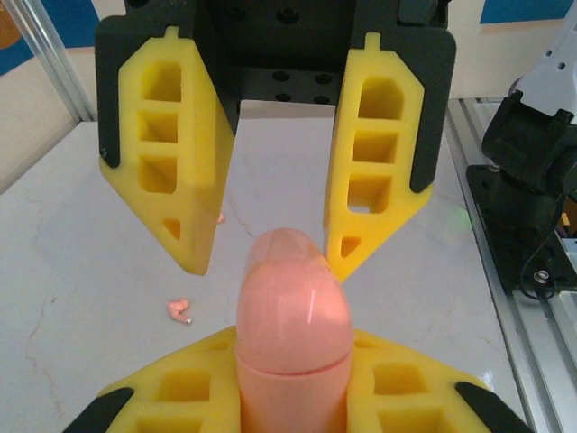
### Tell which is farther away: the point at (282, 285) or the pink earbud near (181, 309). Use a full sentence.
Between the point at (282, 285) and the pink earbud near (181, 309), the more distant from the lens is the pink earbud near (181, 309).

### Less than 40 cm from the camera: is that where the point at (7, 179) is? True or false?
False.

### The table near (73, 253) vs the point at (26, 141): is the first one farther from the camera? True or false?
False.

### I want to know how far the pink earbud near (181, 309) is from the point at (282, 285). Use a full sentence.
Between the pink earbud near (181, 309) and the point at (282, 285), the distance is 0.341 m.

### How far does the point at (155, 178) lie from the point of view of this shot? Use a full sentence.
The point at (155, 178) lies at roughly 0.100 m from the camera.

